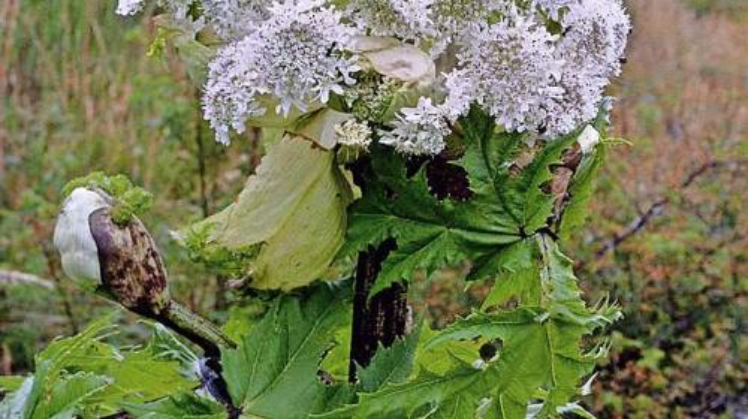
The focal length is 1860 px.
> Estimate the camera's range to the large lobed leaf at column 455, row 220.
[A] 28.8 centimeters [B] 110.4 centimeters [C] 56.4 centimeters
[B]
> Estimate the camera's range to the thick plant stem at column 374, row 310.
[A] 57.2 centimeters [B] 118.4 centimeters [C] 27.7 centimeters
[B]
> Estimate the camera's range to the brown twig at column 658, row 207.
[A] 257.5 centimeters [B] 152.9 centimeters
[A]
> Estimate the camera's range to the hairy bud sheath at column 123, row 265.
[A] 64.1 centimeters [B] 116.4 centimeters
[B]
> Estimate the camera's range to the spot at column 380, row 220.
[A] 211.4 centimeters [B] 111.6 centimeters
[B]
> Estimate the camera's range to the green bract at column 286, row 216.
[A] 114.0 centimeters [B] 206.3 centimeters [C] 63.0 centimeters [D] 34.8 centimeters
[A]
